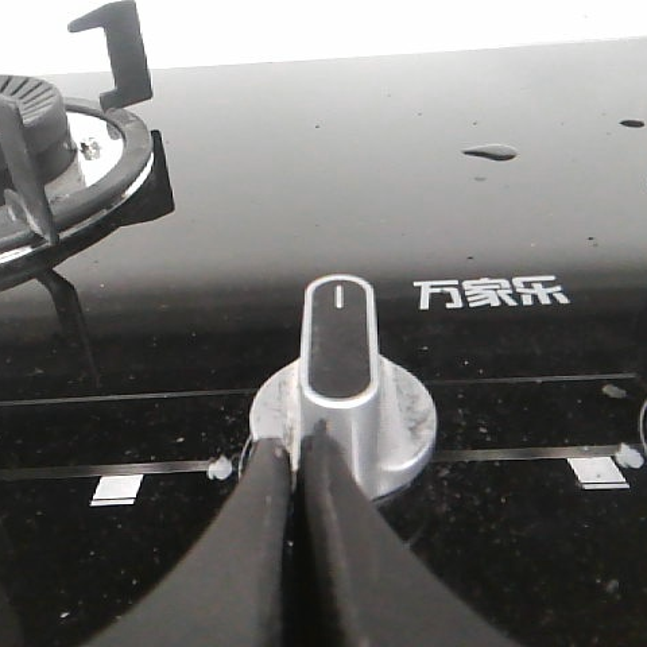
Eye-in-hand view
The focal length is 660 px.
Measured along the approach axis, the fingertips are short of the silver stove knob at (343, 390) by 0.012 metres.
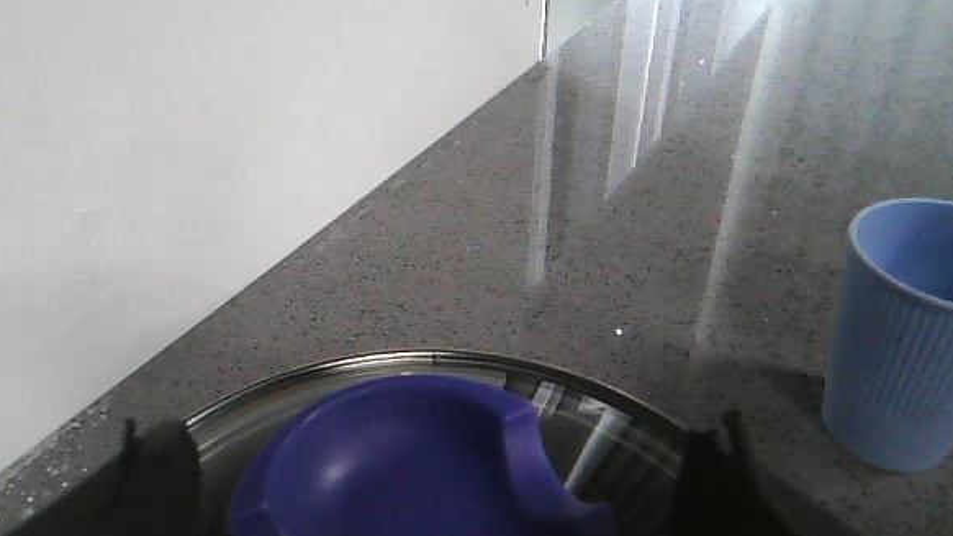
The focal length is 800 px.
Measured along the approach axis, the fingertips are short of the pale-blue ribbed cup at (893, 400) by 0.205 metres.
